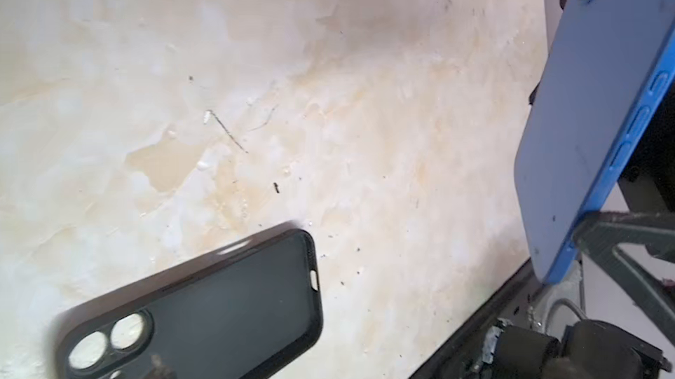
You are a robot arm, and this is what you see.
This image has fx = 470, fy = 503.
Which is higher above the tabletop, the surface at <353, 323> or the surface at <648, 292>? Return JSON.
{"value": "surface at <648, 292>"}
